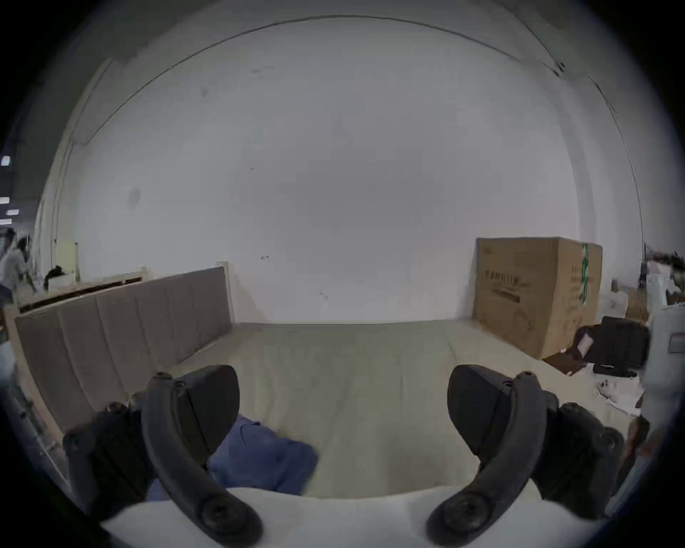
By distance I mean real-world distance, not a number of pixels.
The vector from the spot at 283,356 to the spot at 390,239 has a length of 0.784 meters.
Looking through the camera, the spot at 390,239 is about 1.067 meters away.
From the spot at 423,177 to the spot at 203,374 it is 1.226 meters.
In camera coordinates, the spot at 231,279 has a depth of 1.122 meters.
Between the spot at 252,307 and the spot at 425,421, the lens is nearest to the spot at 425,421.
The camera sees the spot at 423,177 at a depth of 1.005 meters.
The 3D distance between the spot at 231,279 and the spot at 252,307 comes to 0.216 meters.
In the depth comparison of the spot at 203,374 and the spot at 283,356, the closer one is the spot at 203,374.
